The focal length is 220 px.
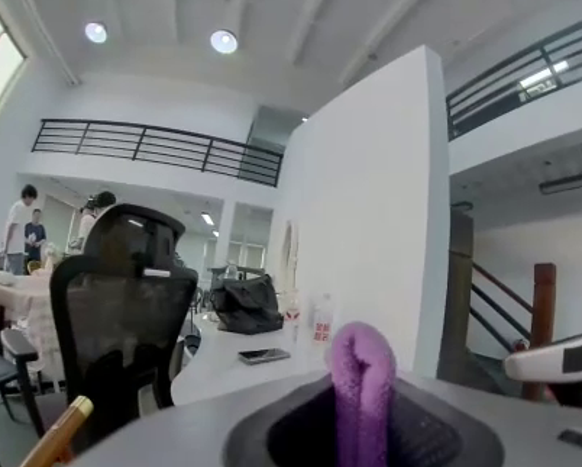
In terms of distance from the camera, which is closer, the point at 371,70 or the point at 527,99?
the point at 527,99

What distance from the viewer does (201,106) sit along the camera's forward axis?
4.695 meters

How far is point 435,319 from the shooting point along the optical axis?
472mm

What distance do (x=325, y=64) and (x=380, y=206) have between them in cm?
573.7

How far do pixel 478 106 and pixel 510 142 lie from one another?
3.335 ft

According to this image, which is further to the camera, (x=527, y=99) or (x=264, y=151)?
(x=264, y=151)

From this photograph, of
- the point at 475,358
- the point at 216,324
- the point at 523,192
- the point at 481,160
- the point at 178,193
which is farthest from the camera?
the point at 178,193

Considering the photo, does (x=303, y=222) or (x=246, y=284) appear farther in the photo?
(x=303, y=222)

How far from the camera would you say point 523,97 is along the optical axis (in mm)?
1316

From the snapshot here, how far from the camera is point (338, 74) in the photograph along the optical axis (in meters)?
5.036

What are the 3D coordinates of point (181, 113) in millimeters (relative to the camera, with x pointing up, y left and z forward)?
(2577, 2456, 4581)

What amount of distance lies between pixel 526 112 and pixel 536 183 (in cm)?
131.4

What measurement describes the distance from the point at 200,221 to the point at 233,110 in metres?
2.530

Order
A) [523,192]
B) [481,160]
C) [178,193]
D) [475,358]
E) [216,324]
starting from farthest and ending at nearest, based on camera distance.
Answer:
[178,193] → [523,192] → [481,160] → [475,358] → [216,324]

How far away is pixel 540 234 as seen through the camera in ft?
5.204

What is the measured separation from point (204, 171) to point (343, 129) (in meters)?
3.752

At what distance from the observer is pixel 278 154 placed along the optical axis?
4988 mm

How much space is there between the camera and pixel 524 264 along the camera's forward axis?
5.652ft

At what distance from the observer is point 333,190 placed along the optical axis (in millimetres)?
1320

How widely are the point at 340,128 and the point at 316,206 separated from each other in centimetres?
58.2

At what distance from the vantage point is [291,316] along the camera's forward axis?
0.804 m

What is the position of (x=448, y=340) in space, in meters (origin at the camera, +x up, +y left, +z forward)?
(-0.308, -0.442, 0.470)

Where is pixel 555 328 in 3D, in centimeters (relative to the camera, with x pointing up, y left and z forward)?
(-102.8, -295.9, 115.4)
